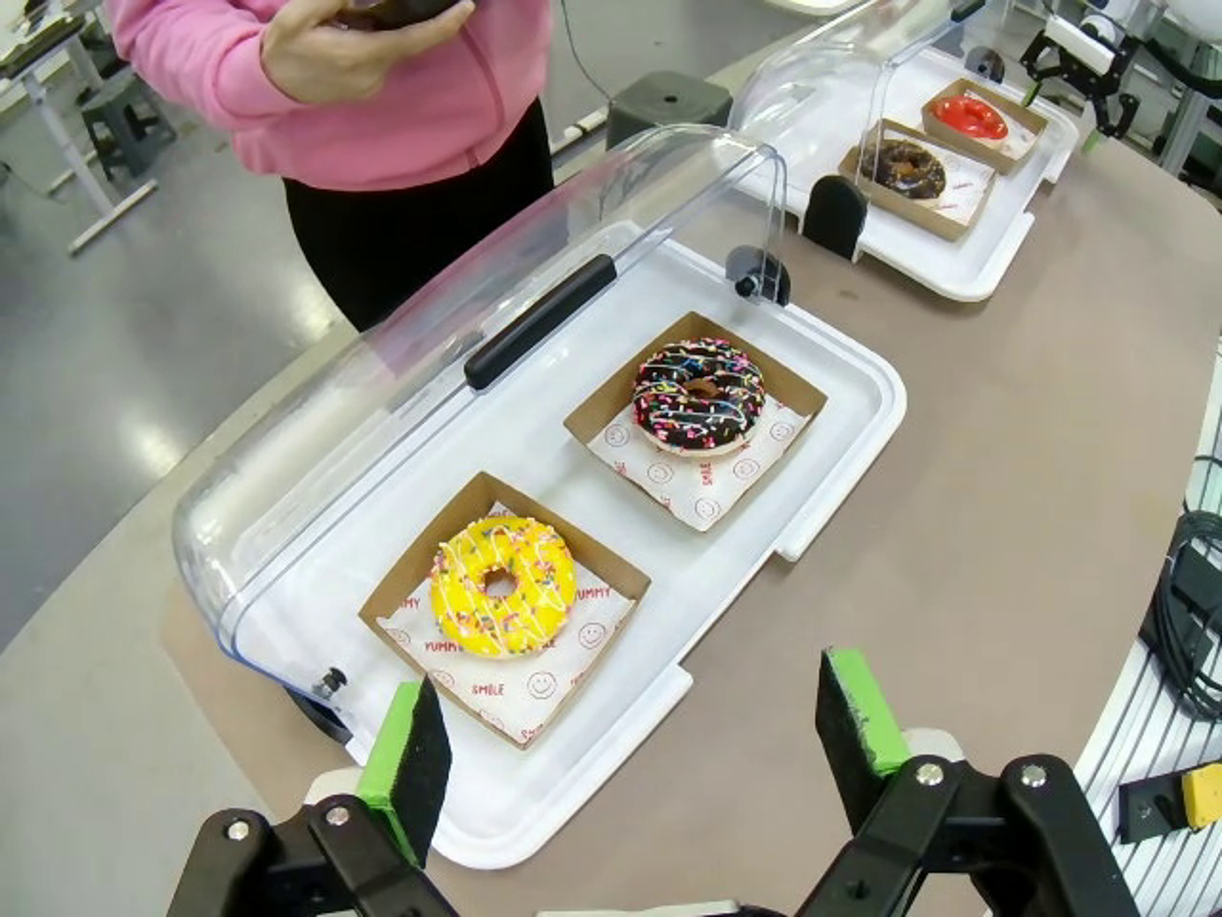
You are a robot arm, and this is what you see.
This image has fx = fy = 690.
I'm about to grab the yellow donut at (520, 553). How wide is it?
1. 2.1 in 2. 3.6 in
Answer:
2
